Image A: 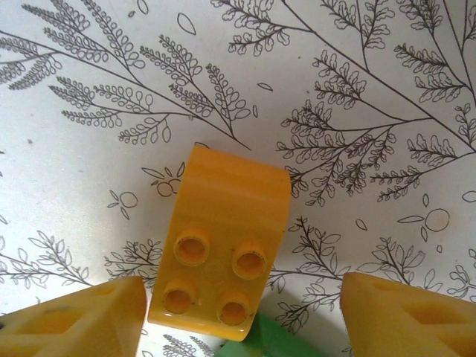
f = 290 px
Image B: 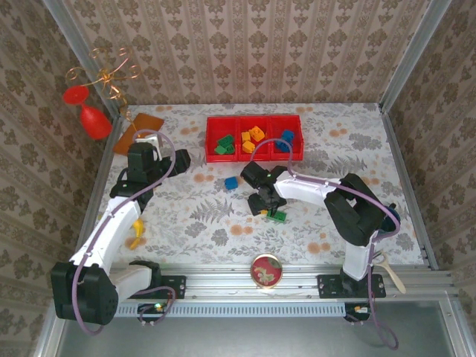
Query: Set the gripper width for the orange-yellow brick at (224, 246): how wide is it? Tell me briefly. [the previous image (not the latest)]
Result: 30 millimeters, roughly.
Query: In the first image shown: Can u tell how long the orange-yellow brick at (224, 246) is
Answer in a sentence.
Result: It comes to about 58 millimeters.
